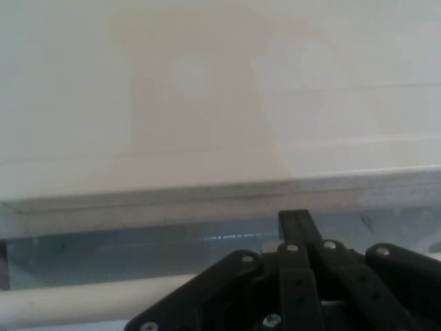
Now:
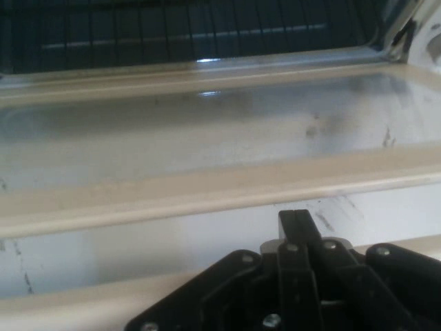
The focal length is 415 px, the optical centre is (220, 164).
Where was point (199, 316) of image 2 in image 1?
on the gripper
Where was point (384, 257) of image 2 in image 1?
on the gripper
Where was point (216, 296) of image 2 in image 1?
on the gripper
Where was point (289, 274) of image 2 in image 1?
on the gripper
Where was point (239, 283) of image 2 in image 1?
moved
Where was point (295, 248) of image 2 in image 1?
on the gripper
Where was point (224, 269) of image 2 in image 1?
on the gripper
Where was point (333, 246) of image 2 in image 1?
on the gripper
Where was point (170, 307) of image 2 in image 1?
on the gripper
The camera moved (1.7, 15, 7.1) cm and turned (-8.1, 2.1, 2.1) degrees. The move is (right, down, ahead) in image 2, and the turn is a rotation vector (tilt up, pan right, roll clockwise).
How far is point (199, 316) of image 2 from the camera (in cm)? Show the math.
Match in image 1: it moves with the camera, so can't triangulate
Depth by eye ≈ 10.5 cm
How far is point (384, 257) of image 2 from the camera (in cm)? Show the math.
Match in image 1: it moves with the camera, so can't triangulate
Depth by eye ≈ 13.2 cm
